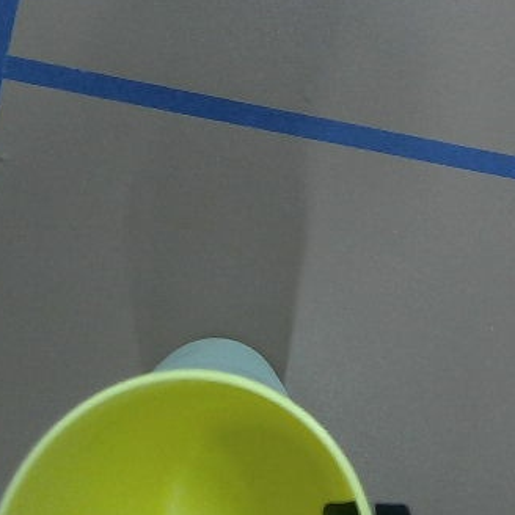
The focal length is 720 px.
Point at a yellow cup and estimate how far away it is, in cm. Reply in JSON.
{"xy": [184, 449], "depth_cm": 20.5}
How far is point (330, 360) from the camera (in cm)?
31.8
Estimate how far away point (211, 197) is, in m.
0.313
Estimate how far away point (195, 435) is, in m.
0.202
